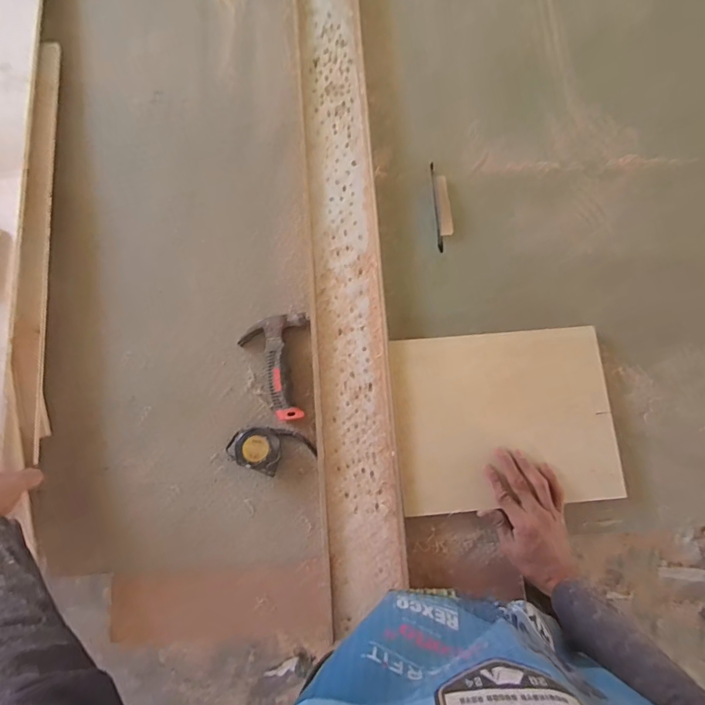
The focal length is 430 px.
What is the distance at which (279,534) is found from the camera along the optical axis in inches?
23.67

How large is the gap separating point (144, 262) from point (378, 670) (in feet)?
2.048

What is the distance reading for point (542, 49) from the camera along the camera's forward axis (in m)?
0.750

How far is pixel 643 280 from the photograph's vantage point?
26.40 inches

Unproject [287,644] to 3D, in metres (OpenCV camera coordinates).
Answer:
(-0.192, 0.856, 1.255)

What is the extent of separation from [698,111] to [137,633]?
4.975 ft

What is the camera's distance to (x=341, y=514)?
0.589 meters

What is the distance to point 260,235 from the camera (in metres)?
0.694

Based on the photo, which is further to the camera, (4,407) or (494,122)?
(494,122)

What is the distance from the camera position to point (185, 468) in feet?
2.017

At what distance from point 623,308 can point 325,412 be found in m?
0.488

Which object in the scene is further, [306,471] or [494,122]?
[494,122]

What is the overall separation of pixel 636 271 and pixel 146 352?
2.521 feet

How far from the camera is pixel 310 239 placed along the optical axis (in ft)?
2.170

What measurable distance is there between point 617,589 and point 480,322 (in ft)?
3.618

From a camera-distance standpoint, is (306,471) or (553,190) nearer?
(306,471)

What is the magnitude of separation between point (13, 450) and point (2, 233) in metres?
0.311

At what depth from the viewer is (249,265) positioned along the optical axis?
0.684 meters

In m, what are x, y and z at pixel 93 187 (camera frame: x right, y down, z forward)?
(-0.408, -0.260, 0.674)

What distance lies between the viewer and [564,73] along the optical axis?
0.742 m

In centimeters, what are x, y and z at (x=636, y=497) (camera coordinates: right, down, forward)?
(39.4, 20.2, 59.5)
